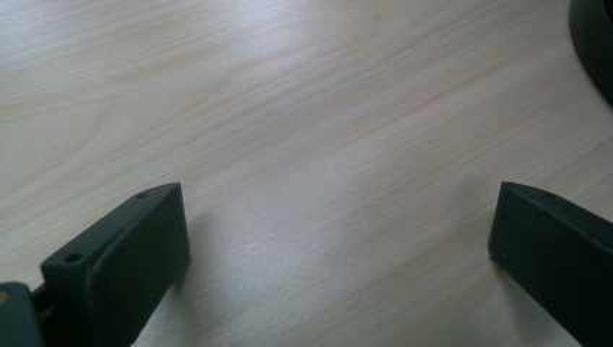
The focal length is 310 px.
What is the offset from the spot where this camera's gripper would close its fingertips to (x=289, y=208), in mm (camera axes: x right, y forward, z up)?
(-16, 9, -11)

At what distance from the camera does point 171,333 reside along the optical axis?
10.1cm

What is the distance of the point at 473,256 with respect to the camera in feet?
0.369

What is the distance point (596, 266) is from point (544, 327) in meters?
0.039

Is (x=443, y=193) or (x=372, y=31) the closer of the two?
(x=443, y=193)

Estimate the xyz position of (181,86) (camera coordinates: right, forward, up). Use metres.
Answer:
(-0.057, 0.143, 0.040)

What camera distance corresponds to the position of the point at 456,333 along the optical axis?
0.102 metres

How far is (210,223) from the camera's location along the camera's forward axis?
0.385 ft

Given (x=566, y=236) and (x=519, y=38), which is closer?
(x=566, y=236)

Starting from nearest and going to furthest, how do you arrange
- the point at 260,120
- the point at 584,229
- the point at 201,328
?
the point at 584,229, the point at 201,328, the point at 260,120

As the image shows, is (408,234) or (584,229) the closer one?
(584,229)

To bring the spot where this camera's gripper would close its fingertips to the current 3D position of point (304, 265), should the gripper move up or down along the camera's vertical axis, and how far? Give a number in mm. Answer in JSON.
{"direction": "down", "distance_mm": 30}

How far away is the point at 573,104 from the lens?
0.462 ft

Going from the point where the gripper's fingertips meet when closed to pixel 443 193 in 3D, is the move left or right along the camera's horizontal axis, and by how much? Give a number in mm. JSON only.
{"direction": "right", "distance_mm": 44}

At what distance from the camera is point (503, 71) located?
0.148 m

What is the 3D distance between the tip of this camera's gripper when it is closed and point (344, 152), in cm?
2.2

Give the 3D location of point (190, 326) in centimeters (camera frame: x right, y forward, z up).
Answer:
(-3.8, 10.3, -5.0)

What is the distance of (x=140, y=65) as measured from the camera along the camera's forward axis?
14.8cm

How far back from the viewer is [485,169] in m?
0.127

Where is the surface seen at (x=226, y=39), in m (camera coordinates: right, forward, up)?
(-0.040, 0.154, 0.066)

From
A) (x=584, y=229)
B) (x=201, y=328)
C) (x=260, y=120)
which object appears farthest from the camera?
(x=260, y=120)

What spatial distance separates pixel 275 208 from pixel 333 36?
0.092m

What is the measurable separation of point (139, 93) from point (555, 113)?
0.187 m

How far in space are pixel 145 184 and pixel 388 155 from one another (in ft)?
0.323

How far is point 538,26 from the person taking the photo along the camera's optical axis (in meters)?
0.161

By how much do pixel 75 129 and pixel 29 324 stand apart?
0.377ft

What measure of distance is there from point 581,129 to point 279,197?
13.4cm
